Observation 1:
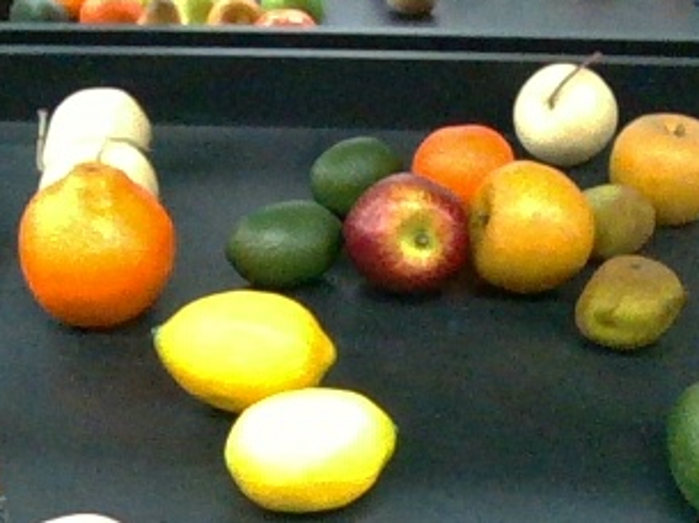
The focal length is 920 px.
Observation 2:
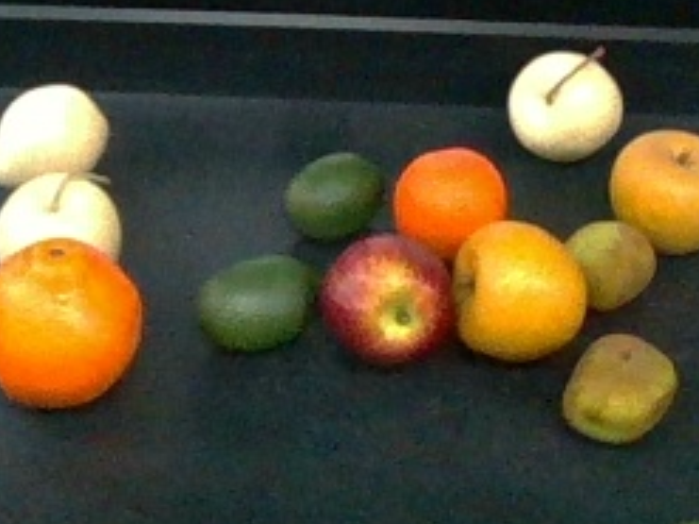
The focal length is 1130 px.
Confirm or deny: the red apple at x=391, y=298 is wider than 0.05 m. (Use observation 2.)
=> yes
